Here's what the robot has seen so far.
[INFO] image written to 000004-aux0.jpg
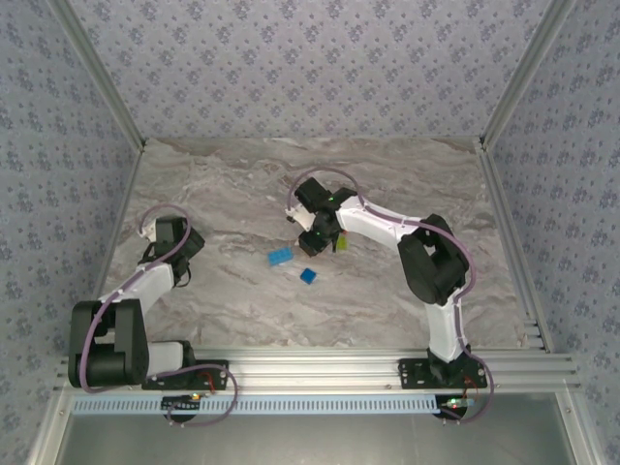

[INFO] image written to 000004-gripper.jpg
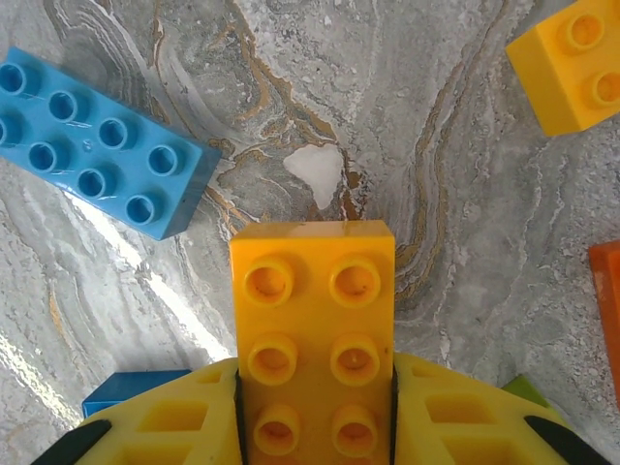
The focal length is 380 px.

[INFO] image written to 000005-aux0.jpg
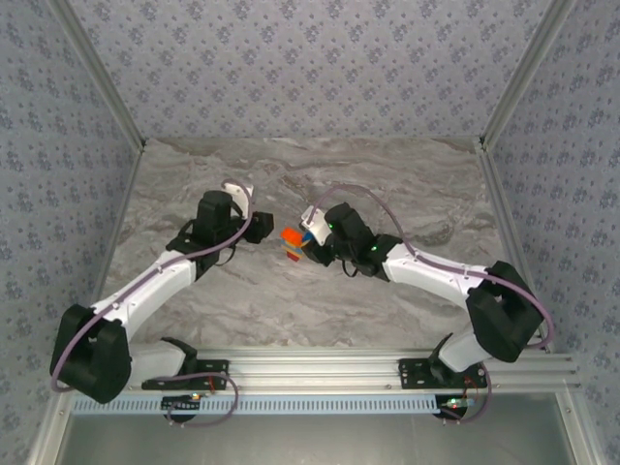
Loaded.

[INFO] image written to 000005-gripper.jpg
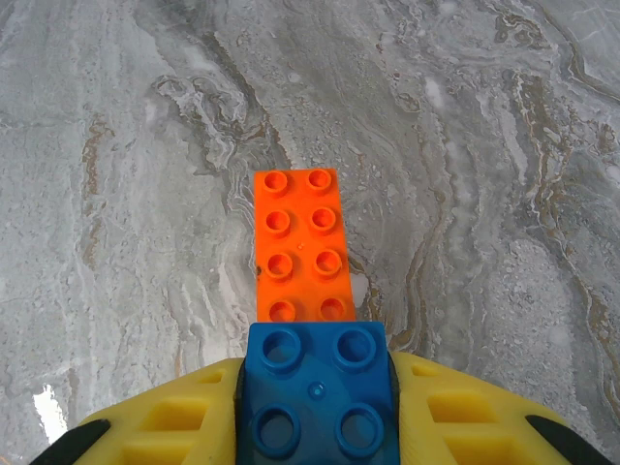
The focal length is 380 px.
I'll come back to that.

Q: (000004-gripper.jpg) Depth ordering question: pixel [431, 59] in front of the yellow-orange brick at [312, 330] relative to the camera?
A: No.
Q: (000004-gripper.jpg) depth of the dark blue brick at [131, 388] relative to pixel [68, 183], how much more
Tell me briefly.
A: Estimated 0.02m.
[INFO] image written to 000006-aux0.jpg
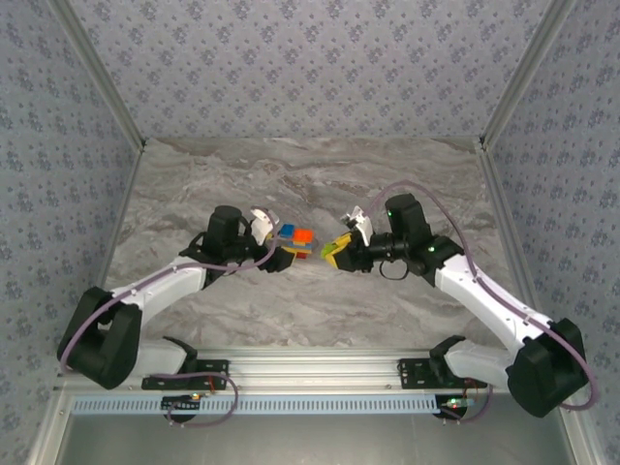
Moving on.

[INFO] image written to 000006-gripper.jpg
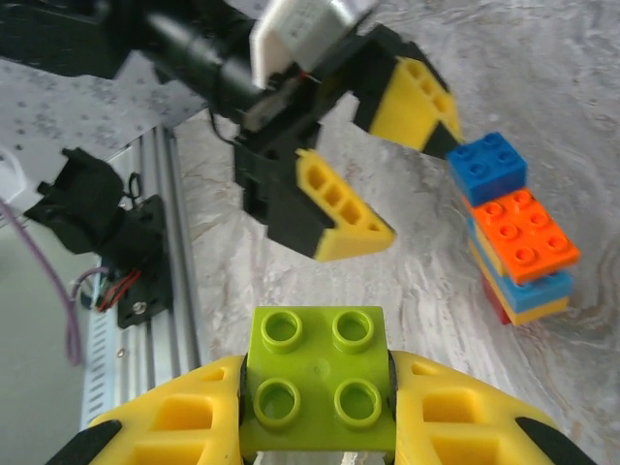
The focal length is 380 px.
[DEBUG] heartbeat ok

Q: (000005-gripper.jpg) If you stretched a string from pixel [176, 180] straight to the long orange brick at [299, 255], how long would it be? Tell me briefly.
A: Best guess: 0.17m.
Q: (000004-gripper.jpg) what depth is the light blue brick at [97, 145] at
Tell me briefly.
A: Maybe 0.11m.
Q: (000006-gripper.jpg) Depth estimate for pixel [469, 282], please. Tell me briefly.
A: It's roughly 0.30m from the lens.
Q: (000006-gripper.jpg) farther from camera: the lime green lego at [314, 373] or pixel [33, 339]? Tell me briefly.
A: Pixel [33, 339] lies farther out.
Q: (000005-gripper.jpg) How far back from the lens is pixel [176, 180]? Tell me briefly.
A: 0.26m from the camera.
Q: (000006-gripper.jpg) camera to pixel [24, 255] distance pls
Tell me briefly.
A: Estimated at 0.62m.
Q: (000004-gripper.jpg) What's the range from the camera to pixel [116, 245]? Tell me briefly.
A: Maybe 0.14m.
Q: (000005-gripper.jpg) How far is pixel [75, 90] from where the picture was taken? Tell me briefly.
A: The depth is 0.29m.
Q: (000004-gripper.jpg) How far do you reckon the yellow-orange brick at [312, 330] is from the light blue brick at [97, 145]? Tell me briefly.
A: About 0.09m.
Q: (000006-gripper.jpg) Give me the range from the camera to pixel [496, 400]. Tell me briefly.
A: Maybe 0.07m.
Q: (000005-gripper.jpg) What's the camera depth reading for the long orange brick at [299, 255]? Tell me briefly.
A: That's 0.13m.
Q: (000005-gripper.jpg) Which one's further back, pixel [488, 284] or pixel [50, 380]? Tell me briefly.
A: That would be pixel [488, 284].
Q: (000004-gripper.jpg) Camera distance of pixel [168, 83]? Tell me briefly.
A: Looks like 0.13m.
